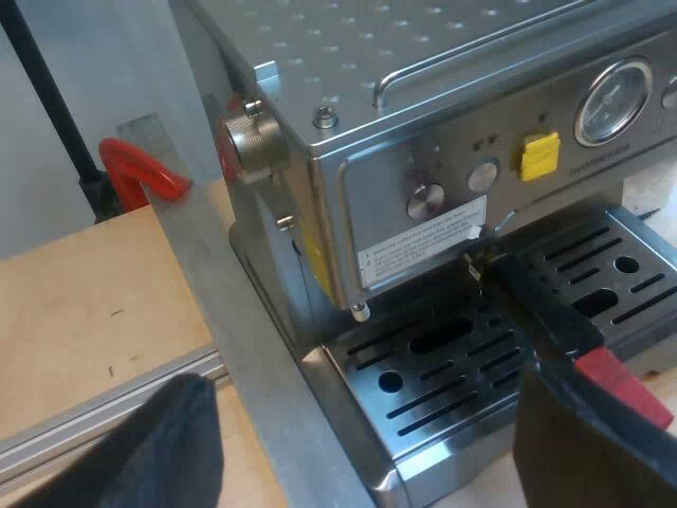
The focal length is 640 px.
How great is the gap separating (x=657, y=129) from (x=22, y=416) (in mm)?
531

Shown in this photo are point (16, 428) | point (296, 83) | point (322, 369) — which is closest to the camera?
point (296, 83)

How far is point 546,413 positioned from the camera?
10.3 centimetres

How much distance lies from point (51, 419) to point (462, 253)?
384 mm

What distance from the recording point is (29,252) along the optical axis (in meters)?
0.694

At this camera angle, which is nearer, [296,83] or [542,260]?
[296,83]

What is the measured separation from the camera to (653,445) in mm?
84

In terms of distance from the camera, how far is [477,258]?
36.1cm

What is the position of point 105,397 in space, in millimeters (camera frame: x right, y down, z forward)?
(-200, 105, 534)

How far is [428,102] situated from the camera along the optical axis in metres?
0.247

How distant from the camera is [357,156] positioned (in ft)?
0.813

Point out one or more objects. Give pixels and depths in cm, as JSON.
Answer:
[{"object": "round gauge", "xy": [614, 101], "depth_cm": 29.3}, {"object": "handle", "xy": [542, 312], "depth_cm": 33.1}, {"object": "slotted drip tray", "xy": [444, 370], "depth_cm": 47.8}, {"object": "yellow tag", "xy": [537, 156], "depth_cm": 28.8}, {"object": "red clamp", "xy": [138, 175], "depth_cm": 67.0}]

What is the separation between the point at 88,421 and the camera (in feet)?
1.714

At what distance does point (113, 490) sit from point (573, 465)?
0.208 feet

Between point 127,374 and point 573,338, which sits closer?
point 573,338

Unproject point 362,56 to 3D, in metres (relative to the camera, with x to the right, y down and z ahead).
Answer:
(0.006, -0.091, 0.275)

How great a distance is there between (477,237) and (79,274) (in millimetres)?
485

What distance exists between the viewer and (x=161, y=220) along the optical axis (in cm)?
64.0
